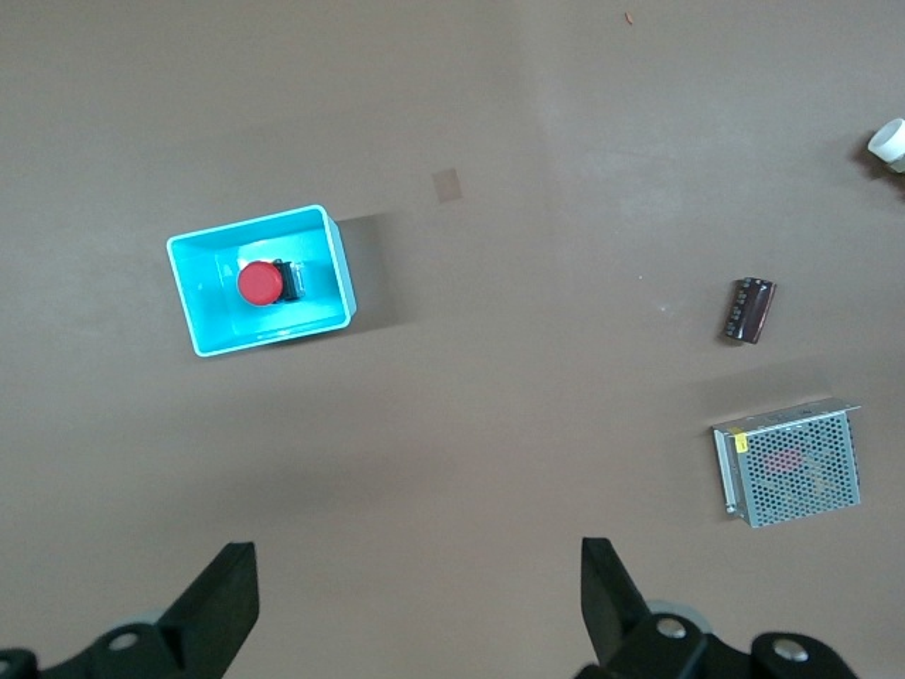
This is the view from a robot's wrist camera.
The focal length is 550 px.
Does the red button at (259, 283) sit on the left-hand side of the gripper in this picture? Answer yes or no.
Yes.
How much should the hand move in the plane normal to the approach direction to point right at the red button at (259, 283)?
Left by 0.160 meters / up by 0.088 meters.
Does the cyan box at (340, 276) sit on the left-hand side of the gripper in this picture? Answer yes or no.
Yes.
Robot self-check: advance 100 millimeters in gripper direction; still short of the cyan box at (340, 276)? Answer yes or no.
Yes.
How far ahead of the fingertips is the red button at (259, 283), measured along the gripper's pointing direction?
Approx. 0.315 meters.
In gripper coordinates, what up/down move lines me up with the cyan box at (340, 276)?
Up by 0.095 meters.
